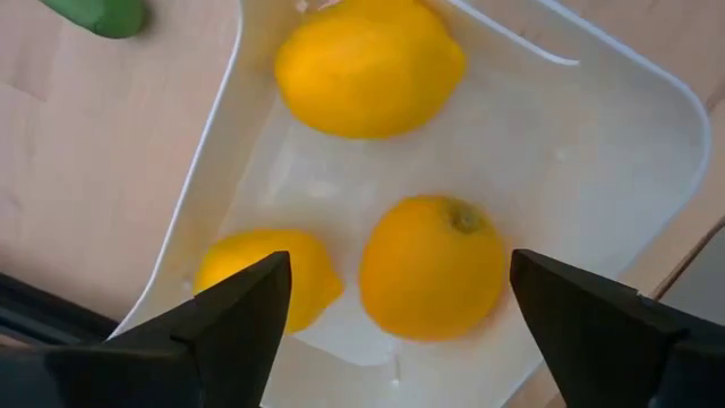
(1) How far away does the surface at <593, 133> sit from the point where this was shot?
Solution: 17.6 centimeters.
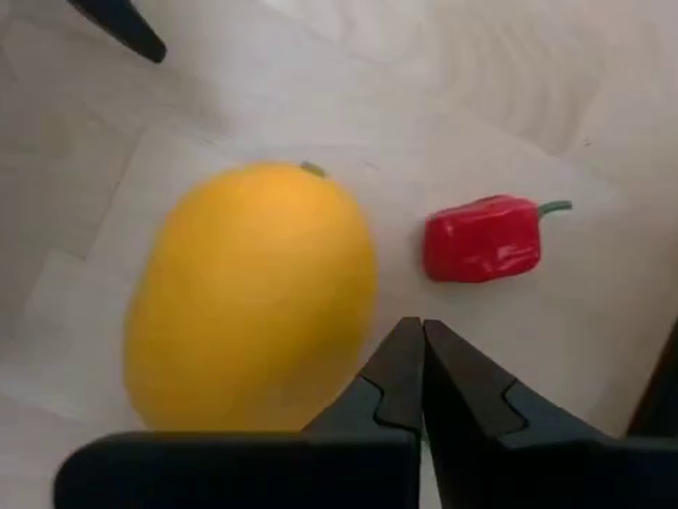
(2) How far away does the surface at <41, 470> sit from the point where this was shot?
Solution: 14.7 centimeters.
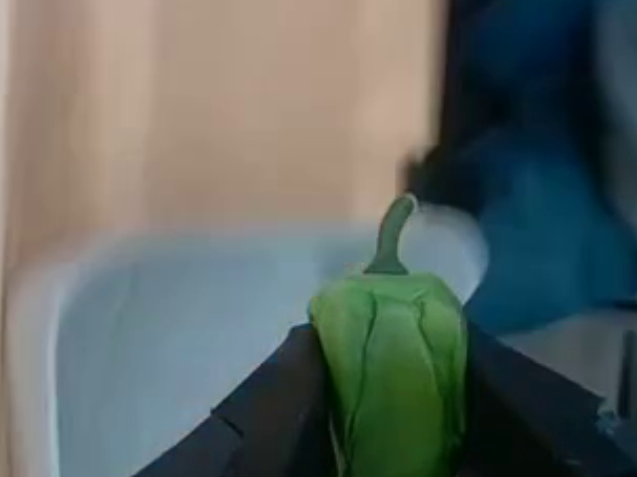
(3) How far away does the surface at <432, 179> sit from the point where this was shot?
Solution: 32.1 centimeters.
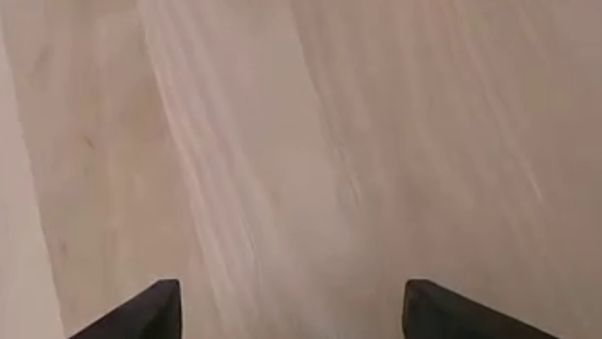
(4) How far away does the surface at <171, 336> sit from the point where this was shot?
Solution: 9.1 centimeters.
